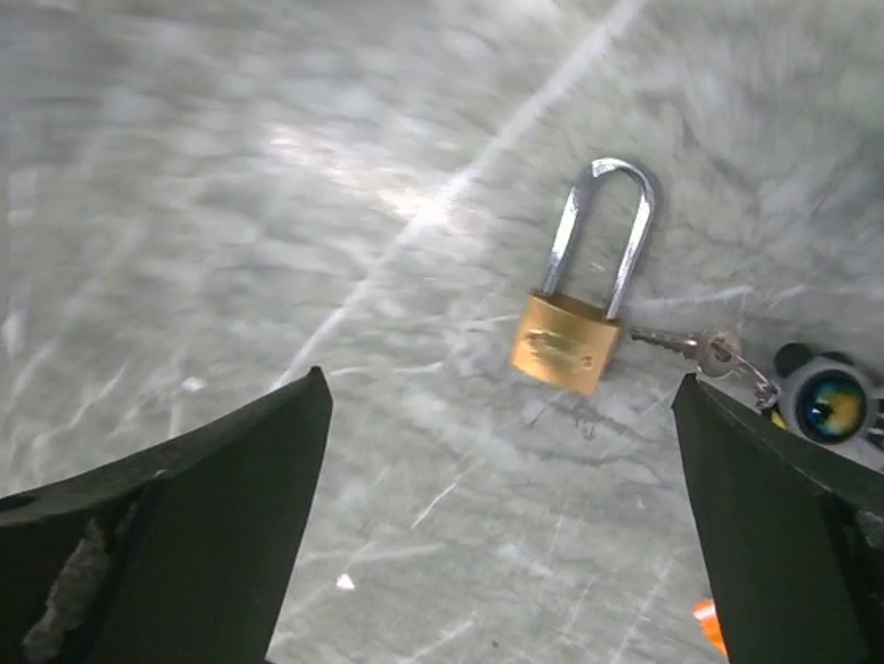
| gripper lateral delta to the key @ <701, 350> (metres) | 0.062 to the right |
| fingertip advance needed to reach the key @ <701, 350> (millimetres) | 38 |
